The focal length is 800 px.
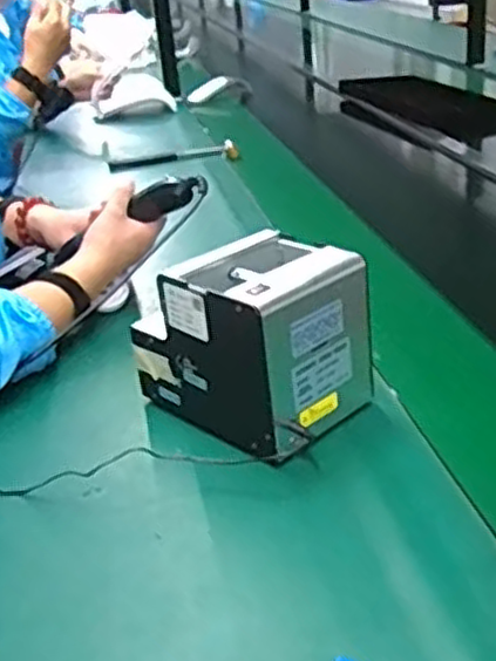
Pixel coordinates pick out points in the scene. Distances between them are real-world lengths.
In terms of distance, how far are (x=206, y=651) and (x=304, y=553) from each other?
3.92 inches

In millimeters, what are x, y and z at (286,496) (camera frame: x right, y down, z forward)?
(31, 127, 615)

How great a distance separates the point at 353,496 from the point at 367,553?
0.196 ft

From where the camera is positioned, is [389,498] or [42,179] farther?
[42,179]

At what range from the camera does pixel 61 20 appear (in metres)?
1.435

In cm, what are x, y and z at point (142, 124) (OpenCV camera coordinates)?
(-24.0, -47.7, 188.2)

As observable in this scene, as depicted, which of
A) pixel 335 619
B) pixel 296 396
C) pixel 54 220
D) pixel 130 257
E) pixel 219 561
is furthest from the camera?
pixel 54 220

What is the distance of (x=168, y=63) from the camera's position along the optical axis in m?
2.014

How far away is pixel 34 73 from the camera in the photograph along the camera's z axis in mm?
1429

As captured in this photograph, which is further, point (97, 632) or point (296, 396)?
point (296, 396)

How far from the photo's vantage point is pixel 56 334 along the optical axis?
81.9 cm

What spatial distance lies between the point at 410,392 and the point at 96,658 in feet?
4.173

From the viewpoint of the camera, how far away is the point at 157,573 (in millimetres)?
563

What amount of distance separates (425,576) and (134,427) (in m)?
0.314

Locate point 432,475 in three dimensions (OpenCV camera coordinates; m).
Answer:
(0.144, 0.113, 0.614)

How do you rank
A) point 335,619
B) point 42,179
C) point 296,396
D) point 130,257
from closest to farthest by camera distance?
point 335,619, point 296,396, point 130,257, point 42,179

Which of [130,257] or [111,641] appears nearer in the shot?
[111,641]

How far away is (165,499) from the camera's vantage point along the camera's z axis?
623 millimetres

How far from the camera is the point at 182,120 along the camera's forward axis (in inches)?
74.75

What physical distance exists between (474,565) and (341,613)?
0.311 ft

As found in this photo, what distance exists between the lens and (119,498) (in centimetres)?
63.2

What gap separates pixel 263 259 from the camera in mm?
708

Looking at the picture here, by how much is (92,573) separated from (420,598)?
22.5 centimetres
